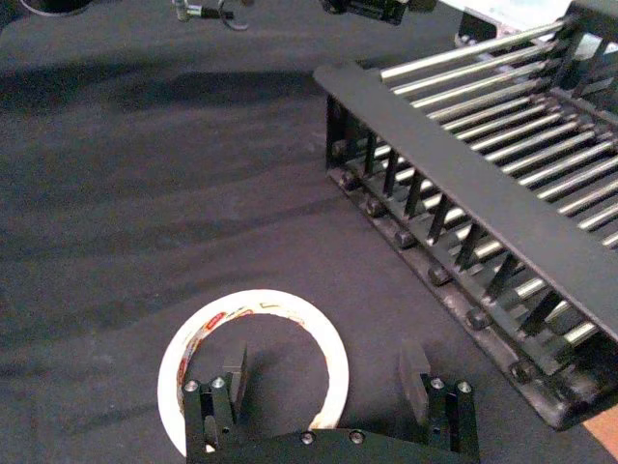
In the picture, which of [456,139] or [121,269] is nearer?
[456,139]

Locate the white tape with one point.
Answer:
(252, 367)

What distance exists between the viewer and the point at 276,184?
0.959ft

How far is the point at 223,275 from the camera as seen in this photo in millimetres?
235

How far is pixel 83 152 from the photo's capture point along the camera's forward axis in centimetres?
33.2

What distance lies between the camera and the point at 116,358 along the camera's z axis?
0.201 metres

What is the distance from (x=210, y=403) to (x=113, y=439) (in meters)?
0.062

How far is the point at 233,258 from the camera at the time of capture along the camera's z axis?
244 millimetres

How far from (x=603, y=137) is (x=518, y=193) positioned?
22.2 cm

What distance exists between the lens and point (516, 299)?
0.624 ft

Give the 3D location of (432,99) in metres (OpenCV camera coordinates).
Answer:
(0.091, -0.104, 0.285)

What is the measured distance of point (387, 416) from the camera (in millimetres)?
177

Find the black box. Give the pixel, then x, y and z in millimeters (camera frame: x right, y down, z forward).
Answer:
(463, 184), at (64, -22, 158)

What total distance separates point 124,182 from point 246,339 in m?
0.180

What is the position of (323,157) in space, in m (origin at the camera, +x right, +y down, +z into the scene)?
(0.010, -0.066, 0.313)

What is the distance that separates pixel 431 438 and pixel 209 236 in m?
0.180

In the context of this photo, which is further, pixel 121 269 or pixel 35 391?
pixel 121 269

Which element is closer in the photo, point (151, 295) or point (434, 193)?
point (151, 295)

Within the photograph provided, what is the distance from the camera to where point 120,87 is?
414 millimetres
